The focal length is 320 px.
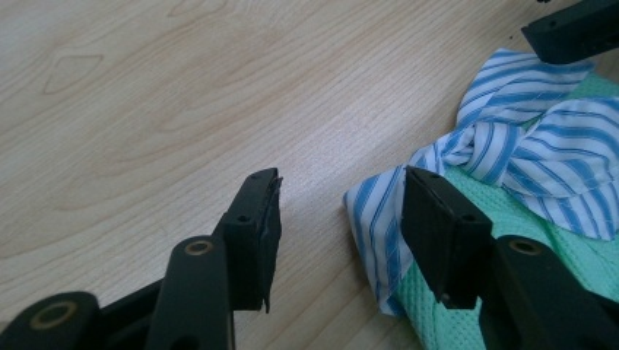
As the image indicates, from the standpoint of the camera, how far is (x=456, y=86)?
0.520 ft

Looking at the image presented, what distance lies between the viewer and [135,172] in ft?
0.456

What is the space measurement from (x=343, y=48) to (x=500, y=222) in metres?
0.107

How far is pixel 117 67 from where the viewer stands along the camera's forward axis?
0.494 feet

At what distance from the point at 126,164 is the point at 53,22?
0.084 meters

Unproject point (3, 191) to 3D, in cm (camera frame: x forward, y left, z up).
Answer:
(13.4, 13.0, -0.7)

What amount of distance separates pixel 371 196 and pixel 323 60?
0.082 meters

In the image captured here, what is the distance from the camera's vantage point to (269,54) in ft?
0.514

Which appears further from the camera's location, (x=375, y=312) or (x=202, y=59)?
(x=202, y=59)

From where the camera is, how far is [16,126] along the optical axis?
141mm

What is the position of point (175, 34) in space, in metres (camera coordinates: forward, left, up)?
(0.157, 0.067, 0.070)

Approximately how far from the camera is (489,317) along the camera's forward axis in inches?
2.54

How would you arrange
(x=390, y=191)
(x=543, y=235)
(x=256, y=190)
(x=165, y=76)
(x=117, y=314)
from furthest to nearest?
(x=165, y=76) > (x=543, y=235) > (x=390, y=191) > (x=256, y=190) > (x=117, y=314)

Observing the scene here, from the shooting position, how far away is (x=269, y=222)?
8.4 centimetres

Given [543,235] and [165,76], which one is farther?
[165,76]

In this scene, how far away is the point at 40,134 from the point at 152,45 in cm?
6.4

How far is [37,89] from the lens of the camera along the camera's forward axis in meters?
0.146

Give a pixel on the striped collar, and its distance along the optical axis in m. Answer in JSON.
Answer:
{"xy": [511, 149], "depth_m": 0.123}
